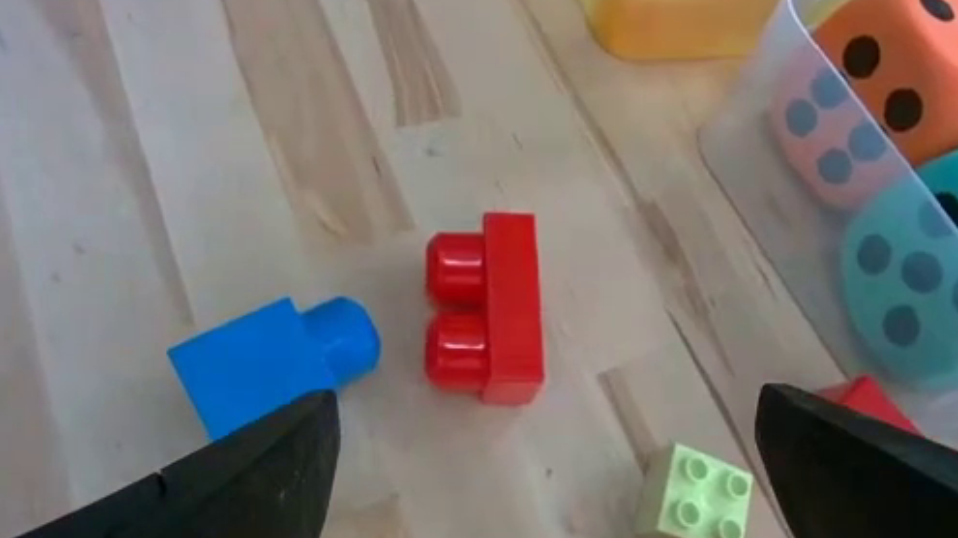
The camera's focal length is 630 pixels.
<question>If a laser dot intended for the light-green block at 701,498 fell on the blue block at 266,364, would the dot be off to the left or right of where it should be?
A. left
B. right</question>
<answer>A.</answer>
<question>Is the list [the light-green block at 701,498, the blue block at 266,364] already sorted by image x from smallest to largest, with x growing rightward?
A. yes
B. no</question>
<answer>B.</answer>
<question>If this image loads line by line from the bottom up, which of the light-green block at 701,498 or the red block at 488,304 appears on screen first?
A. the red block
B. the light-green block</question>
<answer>B.</answer>
